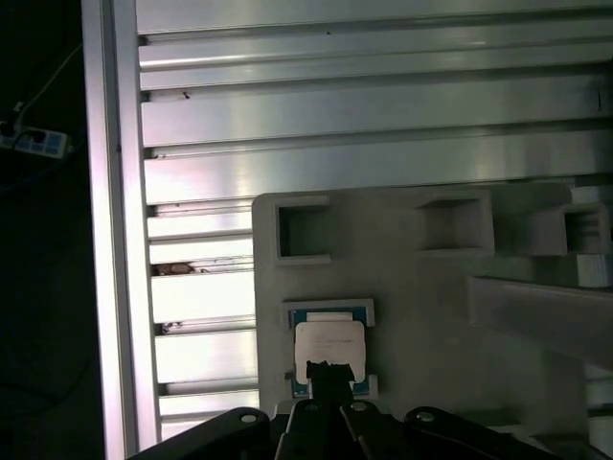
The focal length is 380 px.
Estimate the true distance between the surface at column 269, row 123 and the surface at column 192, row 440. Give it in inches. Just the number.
8.3
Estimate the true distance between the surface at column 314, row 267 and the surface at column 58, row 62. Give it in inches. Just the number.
47.9
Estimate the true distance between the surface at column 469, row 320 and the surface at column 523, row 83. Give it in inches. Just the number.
6.7
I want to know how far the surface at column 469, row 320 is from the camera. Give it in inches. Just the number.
9.9
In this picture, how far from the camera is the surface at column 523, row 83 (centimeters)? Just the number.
26.4
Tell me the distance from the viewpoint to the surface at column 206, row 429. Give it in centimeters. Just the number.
9.6
